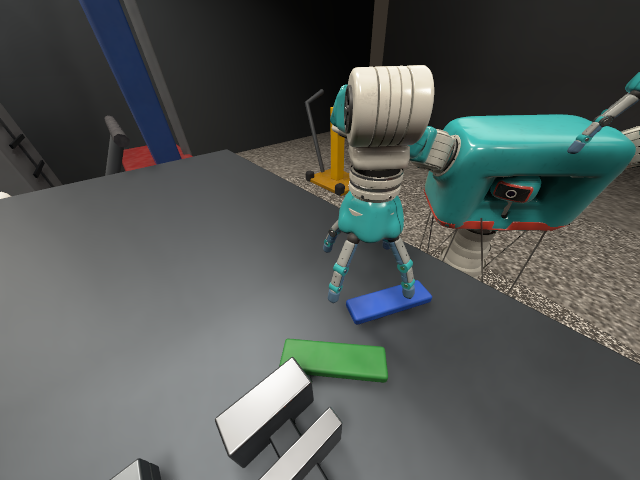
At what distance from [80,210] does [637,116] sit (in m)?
5.668

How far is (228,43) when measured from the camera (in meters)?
3.347

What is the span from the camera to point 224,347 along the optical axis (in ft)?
1.178

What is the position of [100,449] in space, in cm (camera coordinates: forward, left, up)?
(26.6, 25.6, -24.4)

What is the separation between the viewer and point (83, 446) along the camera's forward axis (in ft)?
0.882

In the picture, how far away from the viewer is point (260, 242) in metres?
0.572

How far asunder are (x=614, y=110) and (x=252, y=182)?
883mm

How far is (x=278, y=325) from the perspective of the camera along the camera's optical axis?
0.387 m

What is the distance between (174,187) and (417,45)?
5.824 meters

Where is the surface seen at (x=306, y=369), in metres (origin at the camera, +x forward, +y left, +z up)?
(0.313, 0.019, -0.178)

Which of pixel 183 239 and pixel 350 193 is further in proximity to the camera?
pixel 183 239

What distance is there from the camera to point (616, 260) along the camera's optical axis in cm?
167.8

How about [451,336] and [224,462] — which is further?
[451,336]

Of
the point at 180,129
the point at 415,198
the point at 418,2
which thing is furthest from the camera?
the point at 418,2

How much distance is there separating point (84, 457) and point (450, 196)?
0.885 meters

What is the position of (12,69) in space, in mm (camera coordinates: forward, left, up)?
(2327, 3132, 1736)

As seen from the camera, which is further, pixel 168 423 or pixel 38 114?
pixel 38 114

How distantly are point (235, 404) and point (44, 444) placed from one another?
24.7 centimetres

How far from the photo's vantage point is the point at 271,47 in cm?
372.5

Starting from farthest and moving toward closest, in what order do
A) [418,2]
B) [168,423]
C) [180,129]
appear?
[418,2]
[180,129]
[168,423]

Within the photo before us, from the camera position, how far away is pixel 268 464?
9.90 inches

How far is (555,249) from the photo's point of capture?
1.794 meters

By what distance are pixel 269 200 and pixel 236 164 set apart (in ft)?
1.390
